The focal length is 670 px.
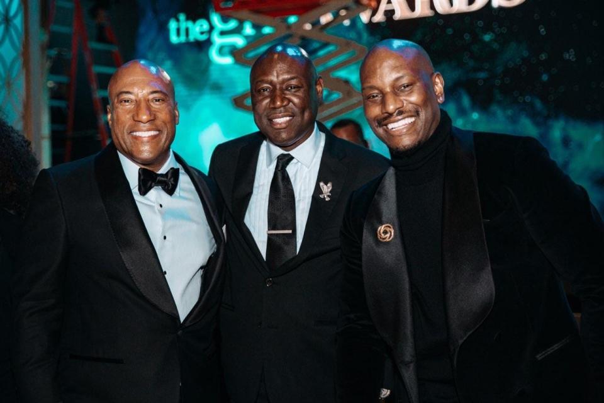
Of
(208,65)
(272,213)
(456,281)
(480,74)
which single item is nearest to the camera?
(456,281)

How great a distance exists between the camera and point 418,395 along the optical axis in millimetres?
1897

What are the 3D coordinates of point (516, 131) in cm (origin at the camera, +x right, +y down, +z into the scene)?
(188, -61, 586)

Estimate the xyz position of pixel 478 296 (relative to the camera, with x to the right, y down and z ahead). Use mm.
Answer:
(465, 250, 1770)

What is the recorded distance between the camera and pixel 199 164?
734 cm

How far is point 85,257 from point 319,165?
936 mm

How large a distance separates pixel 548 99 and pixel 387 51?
4.20 meters

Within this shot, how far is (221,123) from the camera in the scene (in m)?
7.24

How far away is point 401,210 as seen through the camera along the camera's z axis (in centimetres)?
202

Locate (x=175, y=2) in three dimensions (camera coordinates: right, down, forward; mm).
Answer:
(-1415, -2223, 7492)

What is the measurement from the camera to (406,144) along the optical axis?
2016 mm

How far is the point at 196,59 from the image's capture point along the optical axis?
738 centimetres

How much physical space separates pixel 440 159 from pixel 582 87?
424cm

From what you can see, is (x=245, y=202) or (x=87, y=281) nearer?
(x=87, y=281)

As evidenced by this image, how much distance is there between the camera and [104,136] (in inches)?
292

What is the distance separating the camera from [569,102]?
18.7ft

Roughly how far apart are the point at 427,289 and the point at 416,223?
0.20 m

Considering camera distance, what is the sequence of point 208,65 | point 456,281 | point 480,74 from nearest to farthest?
point 456,281
point 480,74
point 208,65

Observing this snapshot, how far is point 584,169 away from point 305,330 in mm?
4123

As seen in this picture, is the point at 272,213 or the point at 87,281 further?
the point at 272,213

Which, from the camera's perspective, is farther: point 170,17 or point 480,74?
point 170,17

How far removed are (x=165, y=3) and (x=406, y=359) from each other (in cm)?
649

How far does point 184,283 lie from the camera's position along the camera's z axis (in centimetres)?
218
